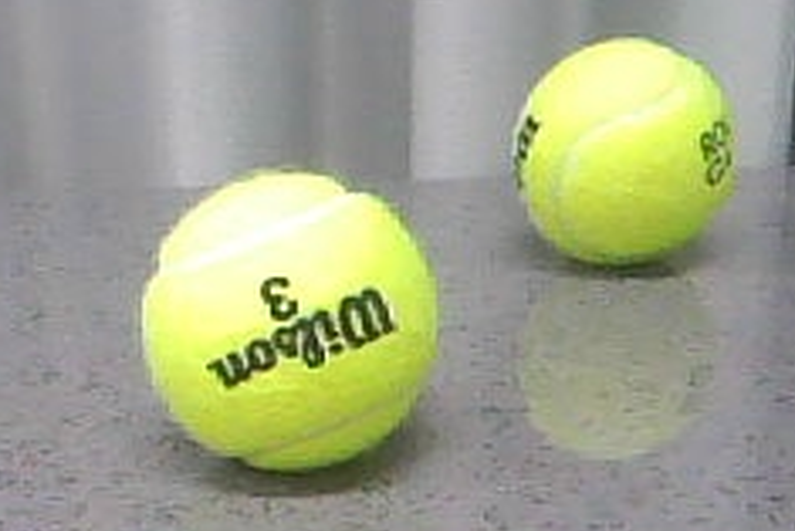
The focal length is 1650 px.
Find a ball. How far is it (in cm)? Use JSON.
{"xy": [289, 302], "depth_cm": 35.2}
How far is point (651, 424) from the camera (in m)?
0.404
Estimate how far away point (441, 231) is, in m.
0.572
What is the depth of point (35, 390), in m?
0.447
